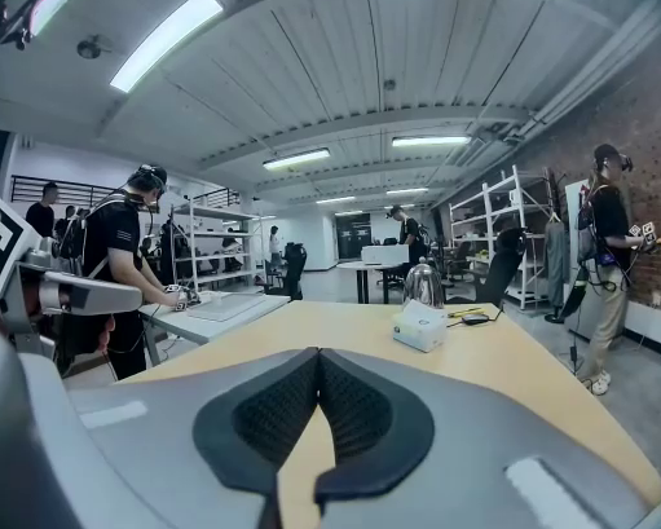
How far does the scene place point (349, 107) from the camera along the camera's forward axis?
7.071ft

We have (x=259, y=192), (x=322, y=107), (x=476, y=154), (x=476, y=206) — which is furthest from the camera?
(x=259, y=192)

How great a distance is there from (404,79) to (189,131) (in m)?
2.950

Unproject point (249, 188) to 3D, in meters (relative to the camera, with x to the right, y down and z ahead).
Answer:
(-2.099, -1.966, 4.602)

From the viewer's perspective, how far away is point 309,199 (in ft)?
17.178

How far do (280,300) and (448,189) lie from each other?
17.552ft

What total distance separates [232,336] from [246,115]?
109.09 inches

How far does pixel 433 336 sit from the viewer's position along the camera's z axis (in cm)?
48.4

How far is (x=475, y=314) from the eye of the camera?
623mm

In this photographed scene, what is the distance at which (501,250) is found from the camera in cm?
101.7

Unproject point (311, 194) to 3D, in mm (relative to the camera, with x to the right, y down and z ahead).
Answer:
(-519, -1895, 5094)

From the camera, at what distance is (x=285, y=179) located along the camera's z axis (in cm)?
461.0

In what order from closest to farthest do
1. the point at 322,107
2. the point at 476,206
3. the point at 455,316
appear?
the point at 455,316 < the point at 322,107 < the point at 476,206

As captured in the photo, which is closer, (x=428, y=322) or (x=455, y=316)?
(x=428, y=322)

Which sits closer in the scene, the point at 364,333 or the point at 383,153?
the point at 364,333

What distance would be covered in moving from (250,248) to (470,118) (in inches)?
192.96

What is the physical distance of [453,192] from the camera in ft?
14.572

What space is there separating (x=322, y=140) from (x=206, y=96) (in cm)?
193.0

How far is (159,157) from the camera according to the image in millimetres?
2315

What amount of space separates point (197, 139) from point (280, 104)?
150.4cm

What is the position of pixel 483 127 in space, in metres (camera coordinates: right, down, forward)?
(2.566, -2.223, 2.359)

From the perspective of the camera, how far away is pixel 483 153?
281.3cm
